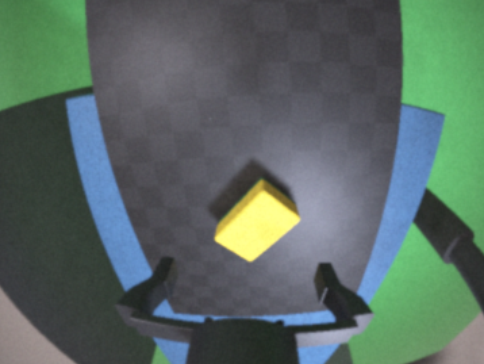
The gripper must shift which way to line up with the sponge at 257,219, left or right?
My answer: right.
the point at 248,249 less than 200 millimeters from the end effector fingertips
Yes.
How far does the camera sit from the sponge at 257,219?
268 millimeters.
